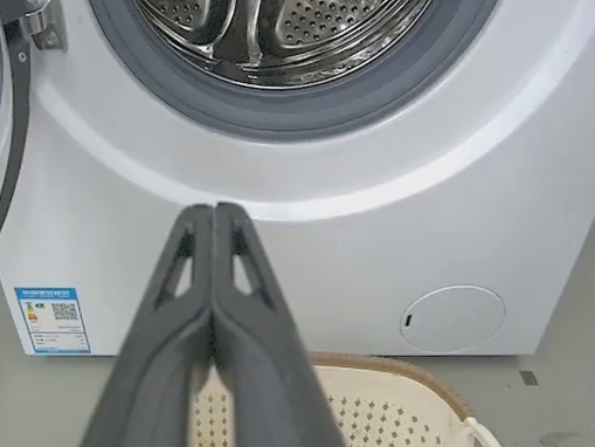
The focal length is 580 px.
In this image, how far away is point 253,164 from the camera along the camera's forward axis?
54.2 cm

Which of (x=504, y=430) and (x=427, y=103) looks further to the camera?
(x=504, y=430)

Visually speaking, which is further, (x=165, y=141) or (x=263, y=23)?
(x=263, y=23)

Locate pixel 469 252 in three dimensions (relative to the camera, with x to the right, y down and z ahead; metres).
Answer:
(0.171, 0.029, 0.606)

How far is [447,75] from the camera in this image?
50.7cm

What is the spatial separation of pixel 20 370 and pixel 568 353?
682 mm

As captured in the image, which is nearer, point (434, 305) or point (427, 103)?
point (427, 103)

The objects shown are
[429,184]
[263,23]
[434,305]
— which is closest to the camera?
[429,184]

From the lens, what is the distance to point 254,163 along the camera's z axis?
1.774ft

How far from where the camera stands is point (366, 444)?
1.890ft

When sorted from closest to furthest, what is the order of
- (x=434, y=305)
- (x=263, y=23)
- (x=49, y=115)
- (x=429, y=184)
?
1. (x=49, y=115)
2. (x=429, y=184)
3. (x=434, y=305)
4. (x=263, y=23)

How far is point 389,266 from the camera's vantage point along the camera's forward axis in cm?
61.1

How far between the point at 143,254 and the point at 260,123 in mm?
183

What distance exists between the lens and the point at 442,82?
50.9 cm

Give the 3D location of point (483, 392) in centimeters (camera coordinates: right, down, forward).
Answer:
(21.4, 19.8, 70.9)

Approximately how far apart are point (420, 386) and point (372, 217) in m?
0.158

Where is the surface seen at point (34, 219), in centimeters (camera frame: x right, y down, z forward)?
(-25.9, -0.2, 53.9)

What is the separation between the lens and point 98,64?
18.50 inches

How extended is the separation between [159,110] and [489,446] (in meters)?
0.381

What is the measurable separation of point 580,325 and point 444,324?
0.242 m

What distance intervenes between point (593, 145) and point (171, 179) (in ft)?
1.261

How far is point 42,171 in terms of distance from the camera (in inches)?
19.96

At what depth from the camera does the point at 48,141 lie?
489 mm
